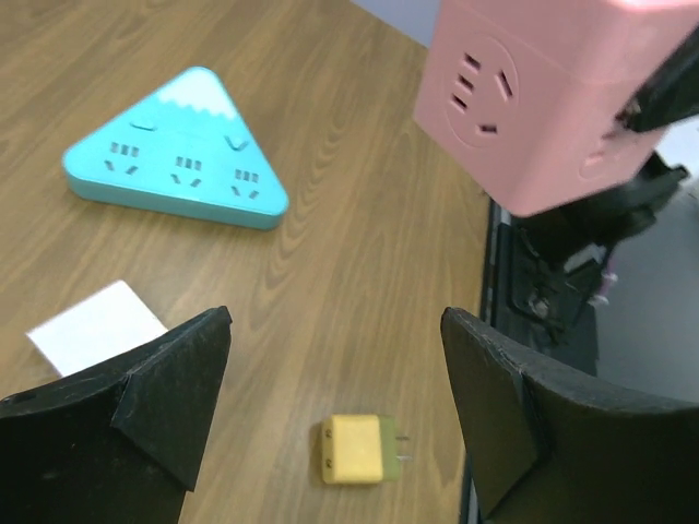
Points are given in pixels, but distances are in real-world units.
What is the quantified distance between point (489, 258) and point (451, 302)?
0.08 metres

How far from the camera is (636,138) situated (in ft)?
0.41

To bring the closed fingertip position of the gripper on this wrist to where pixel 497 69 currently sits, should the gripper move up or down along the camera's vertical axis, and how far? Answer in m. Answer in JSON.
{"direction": "up", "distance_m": 0.068}

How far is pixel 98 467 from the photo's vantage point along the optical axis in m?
0.07

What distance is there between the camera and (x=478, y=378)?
108 mm

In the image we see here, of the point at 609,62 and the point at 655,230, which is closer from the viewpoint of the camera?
the point at 609,62

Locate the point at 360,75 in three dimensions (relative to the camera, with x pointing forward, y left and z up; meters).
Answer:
(0.502, -0.010, 0.227)

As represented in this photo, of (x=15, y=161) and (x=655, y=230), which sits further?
(x=655, y=230)

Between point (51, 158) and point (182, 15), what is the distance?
0.725ft

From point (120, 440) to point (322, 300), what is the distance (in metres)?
0.26

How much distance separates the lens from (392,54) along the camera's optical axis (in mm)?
555

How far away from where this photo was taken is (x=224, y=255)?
1.060 feet

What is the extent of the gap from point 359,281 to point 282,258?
0.07 meters

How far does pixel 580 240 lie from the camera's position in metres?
0.42

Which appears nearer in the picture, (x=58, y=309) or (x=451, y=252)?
(x=58, y=309)

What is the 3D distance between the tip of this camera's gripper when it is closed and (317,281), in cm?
19.8

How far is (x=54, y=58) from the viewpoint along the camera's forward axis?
34.2cm

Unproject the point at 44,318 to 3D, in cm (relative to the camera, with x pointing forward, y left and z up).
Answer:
(25.5, 18.6, -3.0)

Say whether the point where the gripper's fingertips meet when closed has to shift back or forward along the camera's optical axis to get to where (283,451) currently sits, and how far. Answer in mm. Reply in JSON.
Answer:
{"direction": "forward", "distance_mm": 126}

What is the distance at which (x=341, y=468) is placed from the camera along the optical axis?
261 millimetres

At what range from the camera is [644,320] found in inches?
19.67

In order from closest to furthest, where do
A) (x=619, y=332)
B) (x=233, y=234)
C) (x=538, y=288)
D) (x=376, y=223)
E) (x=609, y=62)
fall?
(x=609, y=62)
(x=233, y=234)
(x=376, y=223)
(x=538, y=288)
(x=619, y=332)

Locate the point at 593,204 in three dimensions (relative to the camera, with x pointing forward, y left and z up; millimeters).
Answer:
(363, -206, 54)

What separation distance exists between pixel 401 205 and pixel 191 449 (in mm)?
345

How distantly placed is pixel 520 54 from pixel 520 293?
1.144ft

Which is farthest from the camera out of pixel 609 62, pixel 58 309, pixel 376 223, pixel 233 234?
pixel 376 223

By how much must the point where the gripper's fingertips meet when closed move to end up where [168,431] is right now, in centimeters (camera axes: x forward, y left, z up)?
(-5.1, 3.7, -2.2)
